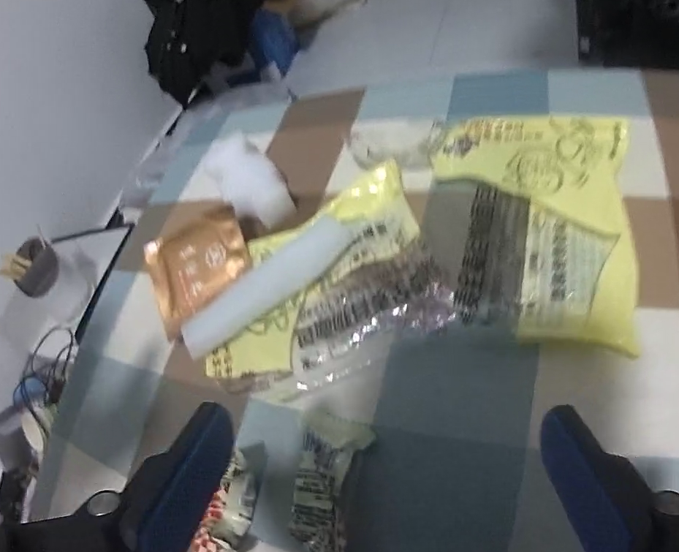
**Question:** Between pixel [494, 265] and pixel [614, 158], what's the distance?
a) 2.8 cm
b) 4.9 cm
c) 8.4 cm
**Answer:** c) 8.4 cm

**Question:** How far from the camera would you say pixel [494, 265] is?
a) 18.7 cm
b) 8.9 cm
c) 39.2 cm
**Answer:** a) 18.7 cm

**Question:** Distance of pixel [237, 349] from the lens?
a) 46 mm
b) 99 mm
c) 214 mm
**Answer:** c) 214 mm

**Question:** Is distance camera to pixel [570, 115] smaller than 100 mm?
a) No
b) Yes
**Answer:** a) No

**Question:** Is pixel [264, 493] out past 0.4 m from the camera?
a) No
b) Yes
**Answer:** a) No

